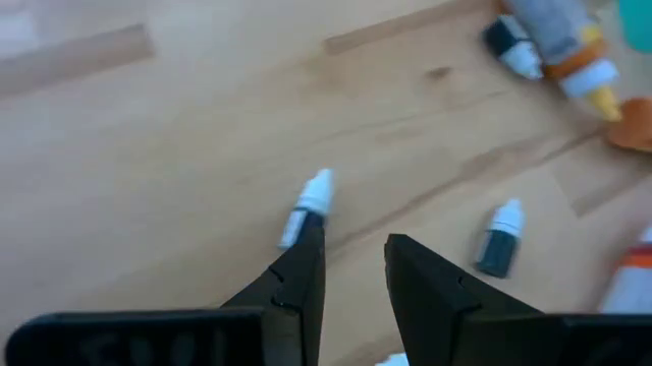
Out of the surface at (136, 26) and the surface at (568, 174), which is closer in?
The surface at (136, 26)
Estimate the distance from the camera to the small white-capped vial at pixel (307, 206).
Approximately 6.8 in
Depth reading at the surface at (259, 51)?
Approximately 8.0 in
